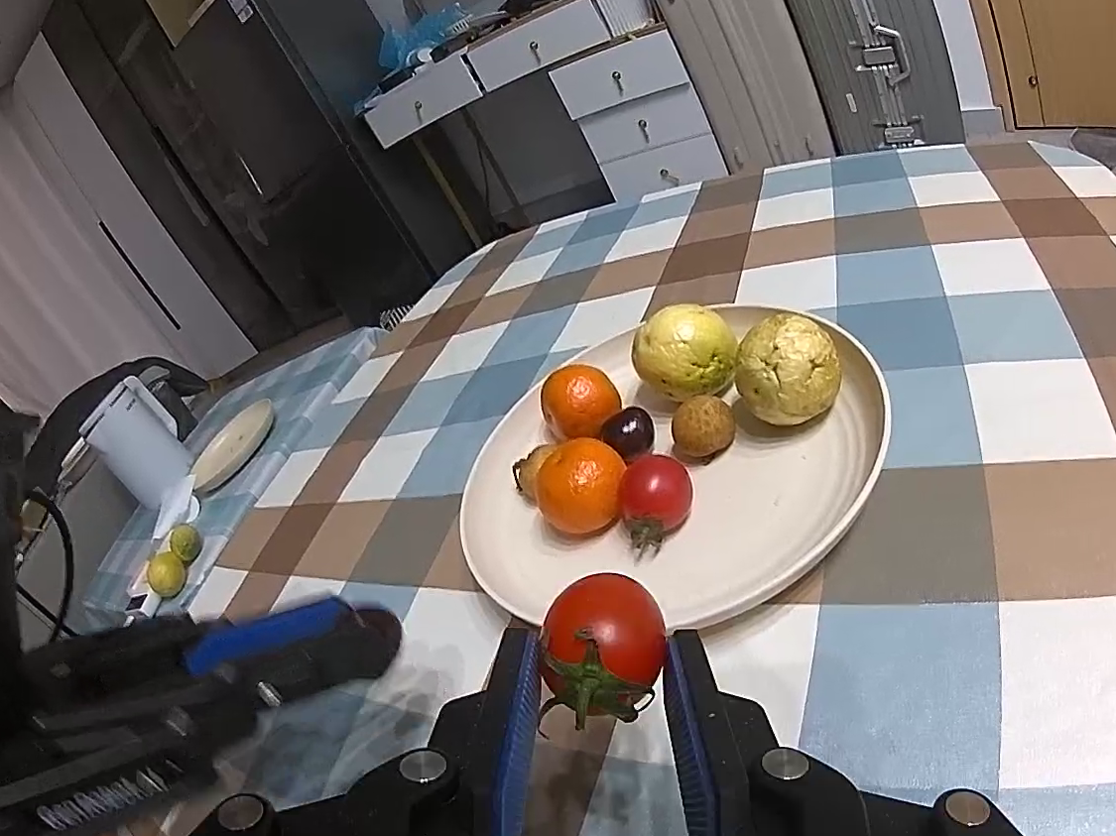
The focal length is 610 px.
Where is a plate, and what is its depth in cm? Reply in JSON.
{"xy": [242, 437], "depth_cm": 83.7}
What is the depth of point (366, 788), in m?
0.072
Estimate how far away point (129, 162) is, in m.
1.829
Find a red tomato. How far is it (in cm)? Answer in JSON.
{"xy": [600, 639], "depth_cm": 11.4}
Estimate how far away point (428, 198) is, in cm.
190.6
